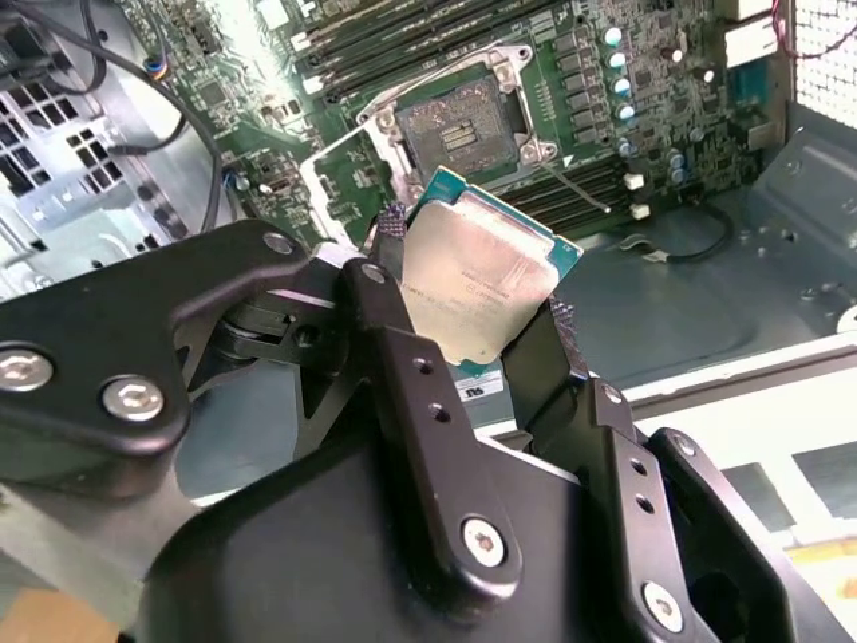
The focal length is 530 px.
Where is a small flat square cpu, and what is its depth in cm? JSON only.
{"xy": [476, 275], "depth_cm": 14.3}
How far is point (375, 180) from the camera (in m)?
0.33
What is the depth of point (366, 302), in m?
0.10
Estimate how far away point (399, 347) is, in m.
0.09
